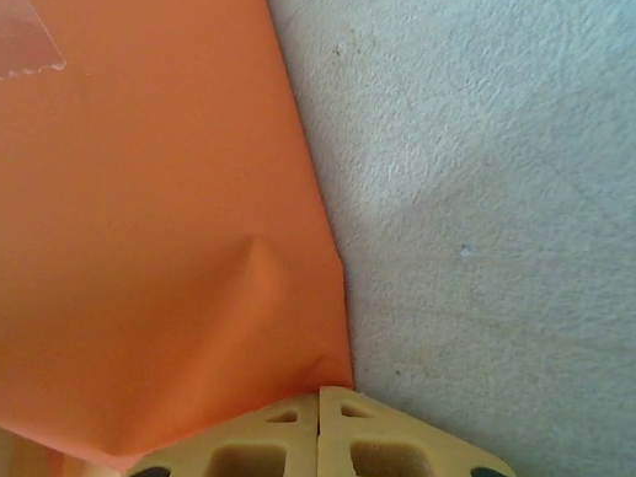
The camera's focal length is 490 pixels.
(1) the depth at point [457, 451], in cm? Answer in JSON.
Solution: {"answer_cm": 6.8}
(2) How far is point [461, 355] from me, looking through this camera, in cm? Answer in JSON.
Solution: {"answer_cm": 7.5}
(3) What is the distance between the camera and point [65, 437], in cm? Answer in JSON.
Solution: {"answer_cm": 6.8}
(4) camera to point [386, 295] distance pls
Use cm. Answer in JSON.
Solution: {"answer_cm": 8.5}
